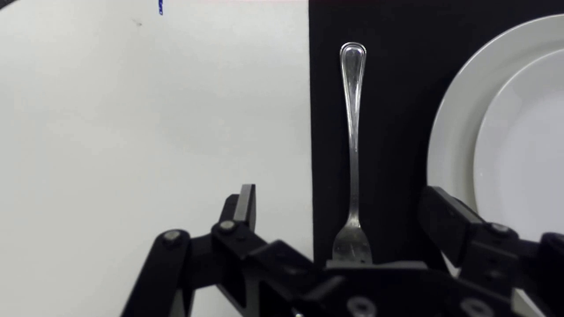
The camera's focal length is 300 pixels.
d(the black table mat at column 388, row 145, the spot at pixel column 15, row 210) ... 240 millimetres
the black table mat at column 388, row 145 depth from viewpoint ... 204 millimetres
the fork at column 352, row 132 observed depth ... 202 millimetres
depth of the spot at pixel column 279, row 162 ... 198 millimetres
the spot at pixel column 15, row 210 depth estimate ... 186 millimetres
the spot at pixel column 171, row 76 camera distance ... 202 millimetres
lens-to-spot at pixel column 533, row 171 distance ... 197 millimetres
